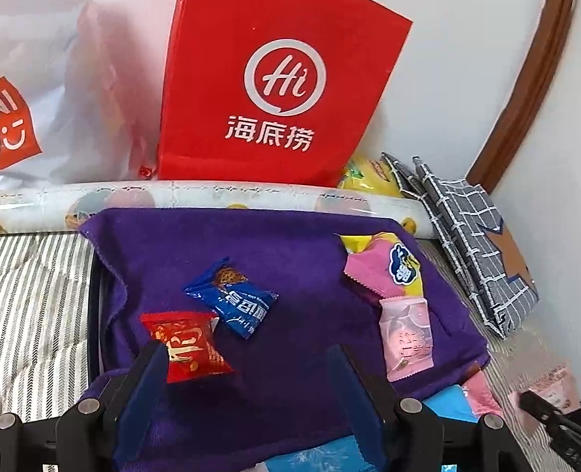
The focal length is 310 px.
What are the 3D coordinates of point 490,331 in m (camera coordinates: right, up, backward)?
(0.275, -0.118, -0.332)

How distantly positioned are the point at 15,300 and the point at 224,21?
29.3 centimetres

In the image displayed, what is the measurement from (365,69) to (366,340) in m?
0.271

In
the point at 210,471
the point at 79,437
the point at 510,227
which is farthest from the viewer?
the point at 510,227

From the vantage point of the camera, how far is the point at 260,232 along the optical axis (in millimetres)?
288

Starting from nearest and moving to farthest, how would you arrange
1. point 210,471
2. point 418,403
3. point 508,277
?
1. point 418,403
2. point 210,471
3. point 508,277

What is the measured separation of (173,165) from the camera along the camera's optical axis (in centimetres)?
30.0

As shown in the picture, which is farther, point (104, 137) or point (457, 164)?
point (457, 164)

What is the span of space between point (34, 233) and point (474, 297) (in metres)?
0.524

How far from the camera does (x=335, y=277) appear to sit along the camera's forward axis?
0.294m

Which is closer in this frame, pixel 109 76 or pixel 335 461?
pixel 335 461

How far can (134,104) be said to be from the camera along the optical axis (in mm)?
303

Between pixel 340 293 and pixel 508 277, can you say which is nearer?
pixel 340 293

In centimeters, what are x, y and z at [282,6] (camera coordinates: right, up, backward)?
(0.2, 21.2, -22.2)

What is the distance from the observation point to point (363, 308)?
275 mm

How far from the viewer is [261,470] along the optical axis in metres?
0.108

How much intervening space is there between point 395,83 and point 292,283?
0.377 metres

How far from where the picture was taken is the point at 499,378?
10.66 inches

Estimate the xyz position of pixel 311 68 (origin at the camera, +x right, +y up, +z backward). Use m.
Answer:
(0.025, 0.169, -0.274)

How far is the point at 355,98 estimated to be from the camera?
0.309m

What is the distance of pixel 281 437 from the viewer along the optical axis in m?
0.159

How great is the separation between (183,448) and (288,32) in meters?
0.337

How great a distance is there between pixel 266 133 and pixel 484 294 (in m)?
0.339
